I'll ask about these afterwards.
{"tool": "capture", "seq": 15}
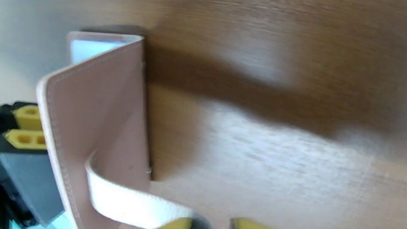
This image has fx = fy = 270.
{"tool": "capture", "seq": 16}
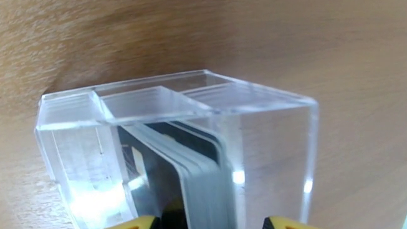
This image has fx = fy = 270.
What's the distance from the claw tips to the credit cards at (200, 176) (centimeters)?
Approximately 2.7 cm.

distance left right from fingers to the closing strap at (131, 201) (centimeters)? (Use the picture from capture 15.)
Left: 3.6 cm.

